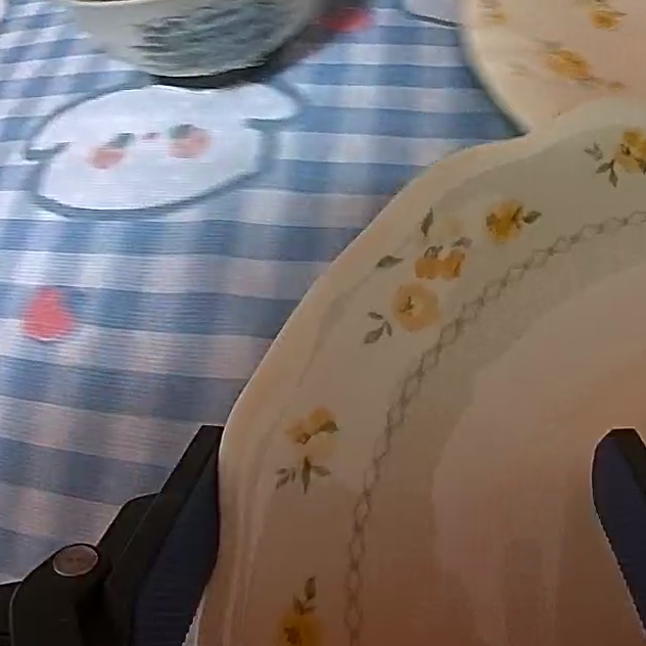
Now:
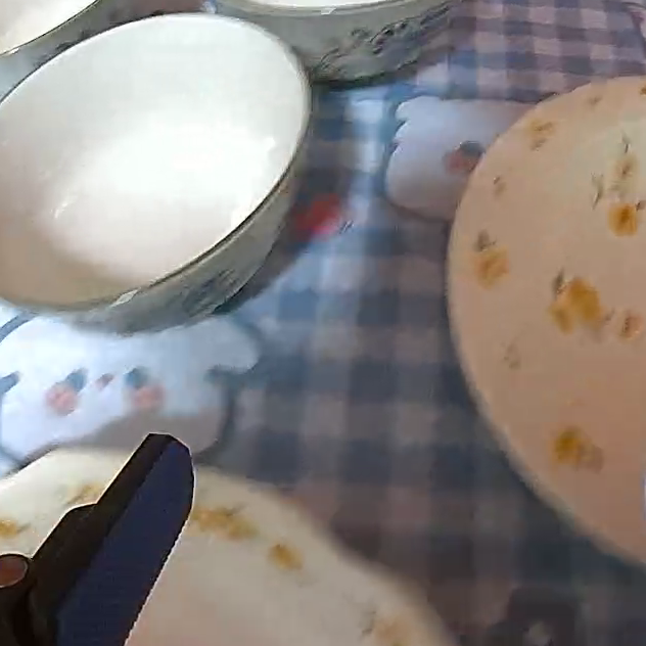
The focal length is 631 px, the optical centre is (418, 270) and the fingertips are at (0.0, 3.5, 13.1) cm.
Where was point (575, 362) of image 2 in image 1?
[571, 91]
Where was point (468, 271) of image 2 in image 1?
[478, 20]
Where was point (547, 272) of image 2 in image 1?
[543, 38]
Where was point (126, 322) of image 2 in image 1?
[181, 53]
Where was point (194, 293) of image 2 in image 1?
[245, 13]
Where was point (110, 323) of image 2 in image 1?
[166, 61]
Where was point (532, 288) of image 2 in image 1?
[532, 44]
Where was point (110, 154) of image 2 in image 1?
out of view
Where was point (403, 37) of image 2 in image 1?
out of view
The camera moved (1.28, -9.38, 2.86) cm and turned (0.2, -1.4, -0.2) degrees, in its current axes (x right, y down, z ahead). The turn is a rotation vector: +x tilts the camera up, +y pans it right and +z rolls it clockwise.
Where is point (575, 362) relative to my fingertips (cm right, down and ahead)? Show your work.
Same point in image 1: (571, 91)
Lens distortion: small
Corrected for the turn = (571, 91) rotated by (-0.2, 1.4, 0.2) degrees = (588, 93)
Disparity in y = 93 − 362 = -269 px
Pixels from centre = 93 − 270 = -177 px
Depth = (focal length × move down − pixels from centre × move ahead) ÷ disparity = (631 × (-9.38) − (-177) × 2.86) ÷ (-269) = (-5918.78 − (-506.22)) ÷ (-269) = -5412.56 ÷ (-269) = 20.1 cm
Right of the camera ≈ 5.2 cm
Down from the camera ≈ 3.0 cm
Offset = (right, down, depth) − fingertips = (5.2, 3.0, 20.1) − (0.0, 3.5, 13.1) = (5.2, -0.5, 7.0) cm
Between the fingers? no
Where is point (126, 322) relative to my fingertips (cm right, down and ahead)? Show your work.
Same point in image 1: (181, 53)
Lens distortion: too large to triangulate
Depth ≈ 16.2 cm
Right of the camera ≈ -8.1 cm
Down from the camera ≈ 1.4 cm
Offset = (right, down, depth) − fingertips = (-8.1, 1.4, 16.2) − (0.0, 3.5, 13.1) = (-8.1, -2.1, 3.1) cm
Between the fingers? no
